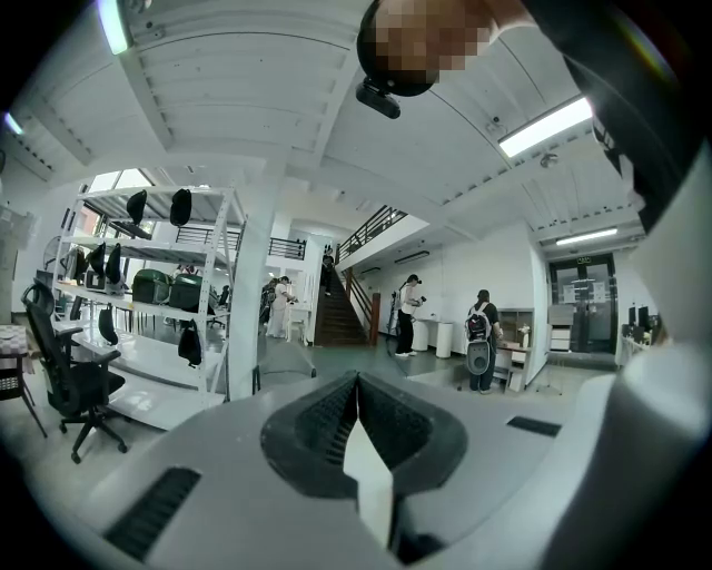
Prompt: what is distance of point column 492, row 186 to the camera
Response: 161 cm

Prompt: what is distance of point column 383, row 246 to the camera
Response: 389 cm

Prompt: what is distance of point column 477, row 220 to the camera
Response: 249 cm

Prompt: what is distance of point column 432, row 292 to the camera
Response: 381 cm

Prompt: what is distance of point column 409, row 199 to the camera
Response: 220 cm

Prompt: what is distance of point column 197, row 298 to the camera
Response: 93 cm

